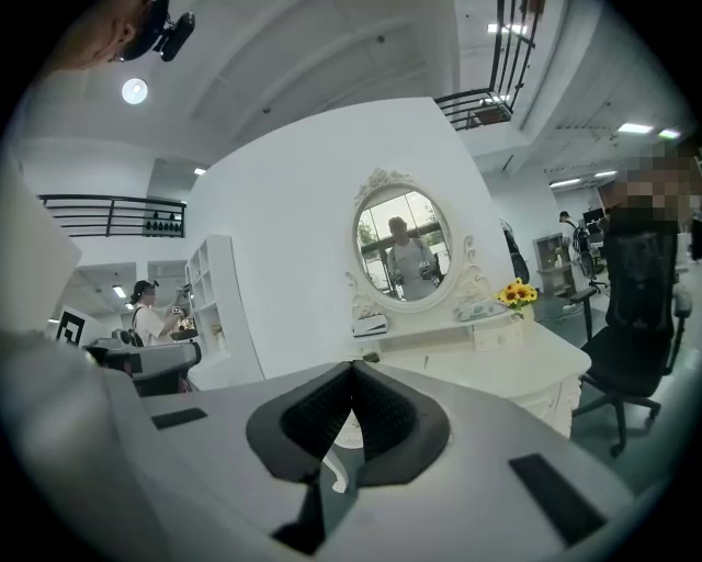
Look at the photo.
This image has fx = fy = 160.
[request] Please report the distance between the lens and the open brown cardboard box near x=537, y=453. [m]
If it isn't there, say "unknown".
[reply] unknown
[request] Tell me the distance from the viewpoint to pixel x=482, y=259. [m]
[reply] 0.610
